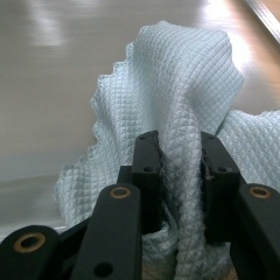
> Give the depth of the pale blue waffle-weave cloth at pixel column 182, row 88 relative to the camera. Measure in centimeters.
around 9.6 cm
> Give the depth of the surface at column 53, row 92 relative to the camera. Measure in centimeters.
around 15.0 cm
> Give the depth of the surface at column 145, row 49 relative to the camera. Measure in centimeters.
around 12.8 cm
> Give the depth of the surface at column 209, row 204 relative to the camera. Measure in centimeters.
around 7.6 cm
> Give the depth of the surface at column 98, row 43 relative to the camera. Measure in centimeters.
around 17.8 cm
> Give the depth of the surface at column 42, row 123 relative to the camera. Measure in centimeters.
around 13.7 cm
